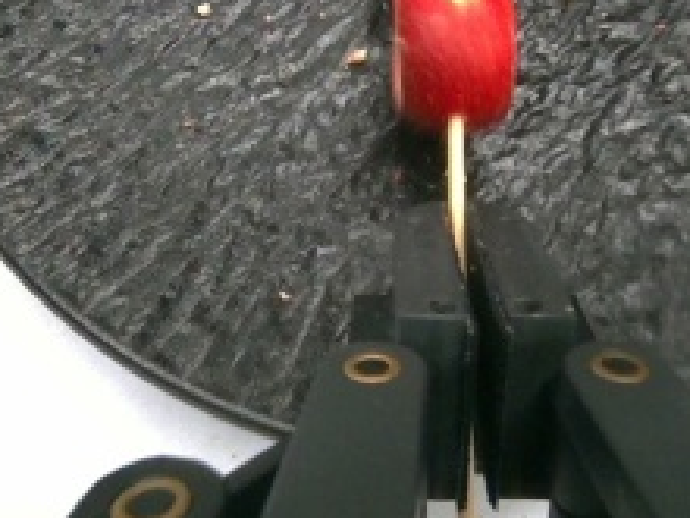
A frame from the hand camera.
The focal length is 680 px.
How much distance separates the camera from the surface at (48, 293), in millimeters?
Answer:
104 mm
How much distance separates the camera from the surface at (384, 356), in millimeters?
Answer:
74 mm
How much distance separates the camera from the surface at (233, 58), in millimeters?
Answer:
129 mm
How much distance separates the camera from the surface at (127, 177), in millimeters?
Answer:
117 mm
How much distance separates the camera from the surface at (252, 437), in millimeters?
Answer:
122 mm
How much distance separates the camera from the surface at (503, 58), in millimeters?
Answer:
92 mm
